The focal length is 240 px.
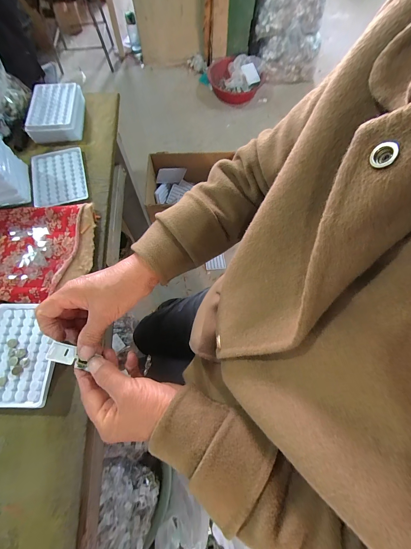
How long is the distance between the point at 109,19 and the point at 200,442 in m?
2.19

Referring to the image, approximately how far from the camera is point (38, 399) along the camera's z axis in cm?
30.4

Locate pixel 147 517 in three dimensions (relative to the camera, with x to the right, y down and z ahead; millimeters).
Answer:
(-158, 659, 661)

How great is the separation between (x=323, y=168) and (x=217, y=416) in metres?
0.23

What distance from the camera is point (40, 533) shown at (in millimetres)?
273

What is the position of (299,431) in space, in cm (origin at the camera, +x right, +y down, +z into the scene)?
(6.6, 11.0, 17.1)

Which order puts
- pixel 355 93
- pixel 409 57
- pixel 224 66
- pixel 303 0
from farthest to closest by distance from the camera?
pixel 224 66
pixel 303 0
pixel 355 93
pixel 409 57

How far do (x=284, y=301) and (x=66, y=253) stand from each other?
347mm

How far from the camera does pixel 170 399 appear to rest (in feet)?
0.78

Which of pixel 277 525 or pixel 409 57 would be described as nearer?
pixel 409 57

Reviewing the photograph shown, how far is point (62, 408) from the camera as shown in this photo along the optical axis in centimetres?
32.3

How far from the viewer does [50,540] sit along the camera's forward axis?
0.885 feet

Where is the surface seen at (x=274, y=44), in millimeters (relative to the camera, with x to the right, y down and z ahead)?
(413, -1367, 1450)

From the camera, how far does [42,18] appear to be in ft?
4.22

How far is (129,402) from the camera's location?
0.23 m

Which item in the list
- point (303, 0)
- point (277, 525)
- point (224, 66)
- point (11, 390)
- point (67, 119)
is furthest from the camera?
point (224, 66)

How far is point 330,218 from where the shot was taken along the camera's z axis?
0.13 m

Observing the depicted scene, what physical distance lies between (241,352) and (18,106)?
624 mm

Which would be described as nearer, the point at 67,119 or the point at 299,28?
the point at 67,119

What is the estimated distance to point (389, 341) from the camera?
0.399 feet

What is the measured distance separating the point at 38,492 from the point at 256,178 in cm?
45.6

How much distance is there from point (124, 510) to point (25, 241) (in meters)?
0.69

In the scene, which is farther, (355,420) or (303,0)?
(303,0)
